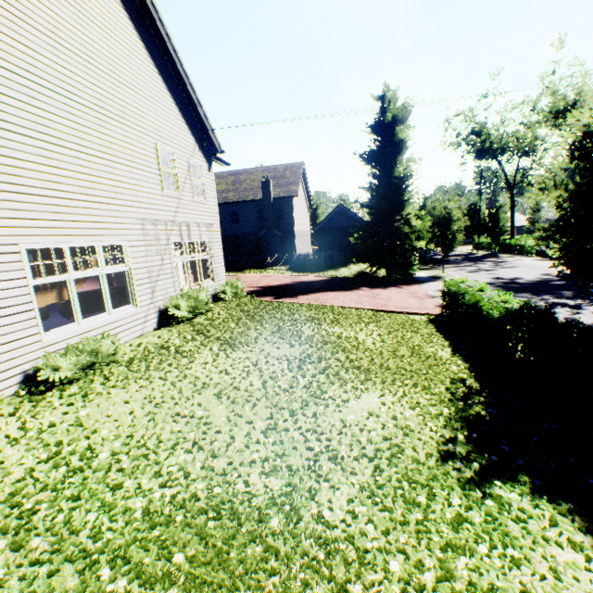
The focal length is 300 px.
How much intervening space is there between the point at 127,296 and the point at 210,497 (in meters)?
11.1

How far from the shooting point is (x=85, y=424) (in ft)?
16.9

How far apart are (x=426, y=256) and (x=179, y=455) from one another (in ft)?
111

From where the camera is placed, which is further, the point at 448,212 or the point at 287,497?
the point at 448,212

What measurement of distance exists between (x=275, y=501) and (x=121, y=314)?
6.82 metres

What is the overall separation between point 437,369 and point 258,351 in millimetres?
4958

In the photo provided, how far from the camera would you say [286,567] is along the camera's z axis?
3146 mm

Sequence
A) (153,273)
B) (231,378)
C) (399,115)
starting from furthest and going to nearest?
1. (399,115)
2. (153,273)
3. (231,378)

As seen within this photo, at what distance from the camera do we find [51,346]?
646 centimetres

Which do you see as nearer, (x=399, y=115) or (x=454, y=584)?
(x=454, y=584)

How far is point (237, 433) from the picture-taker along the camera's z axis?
523cm

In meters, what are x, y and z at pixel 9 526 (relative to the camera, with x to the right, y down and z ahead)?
(-3.30, 2.65, 3.41)

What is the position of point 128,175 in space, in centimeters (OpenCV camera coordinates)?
(-497, -357, 876)

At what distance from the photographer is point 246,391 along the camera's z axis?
6.50 metres

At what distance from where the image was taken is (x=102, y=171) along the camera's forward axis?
788 cm

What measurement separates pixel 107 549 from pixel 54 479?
1.51 meters

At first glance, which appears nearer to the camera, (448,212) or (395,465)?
(395,465)

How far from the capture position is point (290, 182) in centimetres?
3234

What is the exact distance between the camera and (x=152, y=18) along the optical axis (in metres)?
9.53

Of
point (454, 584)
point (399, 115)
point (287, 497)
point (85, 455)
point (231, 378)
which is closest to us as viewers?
point (454, 584)

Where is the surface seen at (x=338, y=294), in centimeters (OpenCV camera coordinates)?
(254, -14, 1786)

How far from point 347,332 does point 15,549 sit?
30.1 feet

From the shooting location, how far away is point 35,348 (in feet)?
20.1
